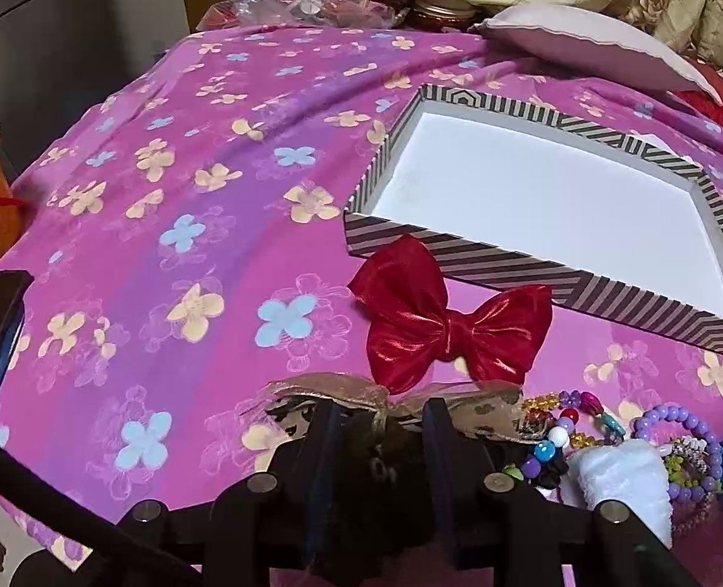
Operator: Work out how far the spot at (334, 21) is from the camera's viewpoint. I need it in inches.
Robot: 28.8 in
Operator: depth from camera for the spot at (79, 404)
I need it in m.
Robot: 0.194 m
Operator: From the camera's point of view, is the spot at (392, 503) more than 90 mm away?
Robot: Yes
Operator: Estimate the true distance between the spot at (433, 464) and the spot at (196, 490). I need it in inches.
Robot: 5.5 in
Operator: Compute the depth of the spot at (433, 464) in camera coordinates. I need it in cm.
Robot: 9.2 cm
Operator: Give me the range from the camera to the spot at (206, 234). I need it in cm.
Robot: 28.0 cm
